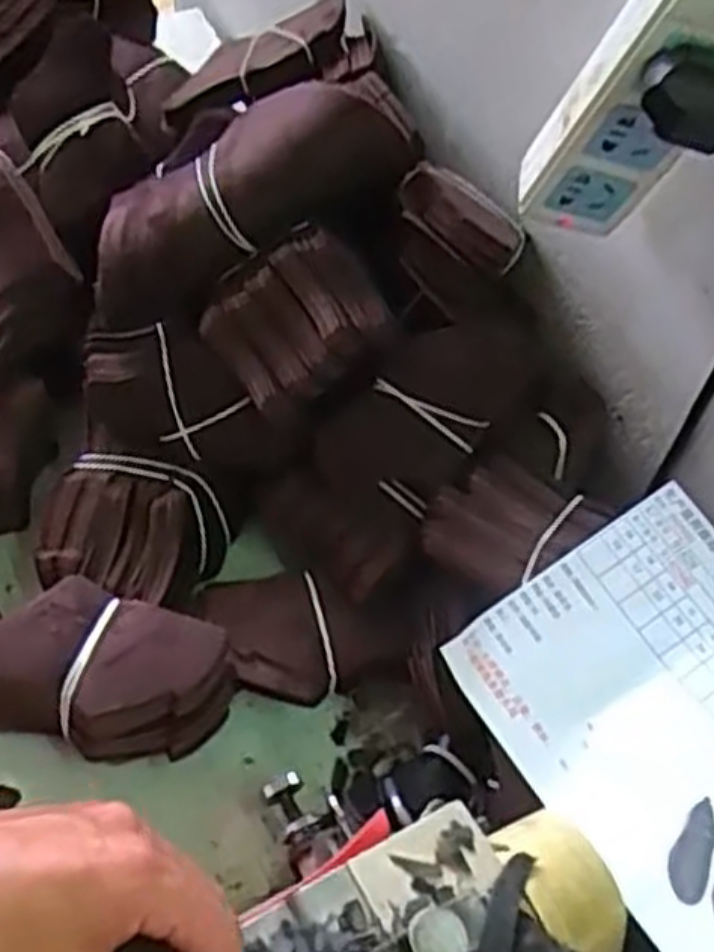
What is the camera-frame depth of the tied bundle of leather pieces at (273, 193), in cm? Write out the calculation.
Opposite edges: (94, 288), (401, 105)
Physical size across the line of sight ≈ 21.2 cm
Apparent size = √((401 - 94)² + (288 - 105)²) = 357 px
Focal length ≈ 1040 px
Distance = focal length · physical size / apparent size = 1040 · 21.2 / 357 = 61.8 cm
